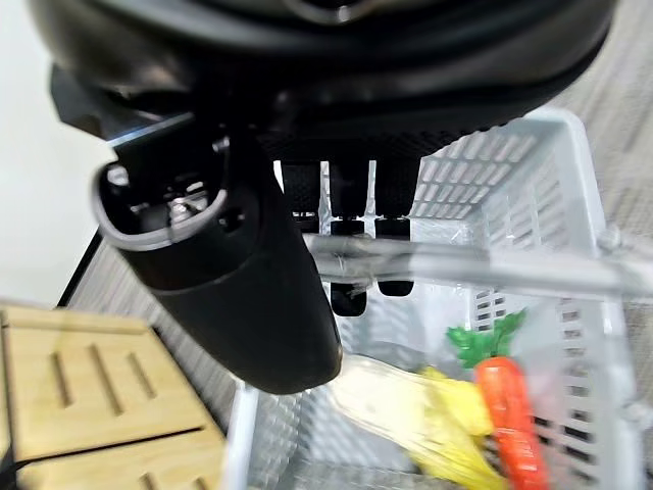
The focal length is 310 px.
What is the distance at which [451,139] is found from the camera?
71 mm

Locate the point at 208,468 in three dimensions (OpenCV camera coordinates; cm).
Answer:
(-24.4, 45.0, 64.4)

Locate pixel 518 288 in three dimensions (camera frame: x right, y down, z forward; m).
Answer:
(0.079, 0.014, 0.125)

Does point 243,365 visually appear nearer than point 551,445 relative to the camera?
Yes

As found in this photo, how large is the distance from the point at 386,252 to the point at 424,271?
0.055 ft

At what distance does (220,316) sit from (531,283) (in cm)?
12.2

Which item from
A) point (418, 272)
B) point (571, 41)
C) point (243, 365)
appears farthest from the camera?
point (418, 272)

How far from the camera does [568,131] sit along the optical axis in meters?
0.26

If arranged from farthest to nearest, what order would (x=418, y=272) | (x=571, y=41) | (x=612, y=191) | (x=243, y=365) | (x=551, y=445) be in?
(x=612, y=191)
(x=551, y=445)
(x=418, y=272)
(x=243, y=365)
(x=571, y=41)

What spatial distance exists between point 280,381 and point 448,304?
1.215ft

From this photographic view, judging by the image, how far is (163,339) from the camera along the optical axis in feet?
3.82

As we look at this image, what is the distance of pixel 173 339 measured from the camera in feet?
3.79

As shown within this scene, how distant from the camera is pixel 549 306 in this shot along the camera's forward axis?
27.2 centimetres

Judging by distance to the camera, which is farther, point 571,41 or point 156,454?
point 156,454

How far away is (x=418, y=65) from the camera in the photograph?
0.05m

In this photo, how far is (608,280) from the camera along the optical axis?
0.12 m

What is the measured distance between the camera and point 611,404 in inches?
8.20

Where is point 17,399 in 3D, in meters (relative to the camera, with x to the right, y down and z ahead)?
(-0.577, 0.275, 0.567)

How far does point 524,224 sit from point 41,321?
1140 millimetres

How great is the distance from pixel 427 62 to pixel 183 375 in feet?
3.50

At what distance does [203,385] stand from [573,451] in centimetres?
98.1

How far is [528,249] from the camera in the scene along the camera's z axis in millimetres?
309
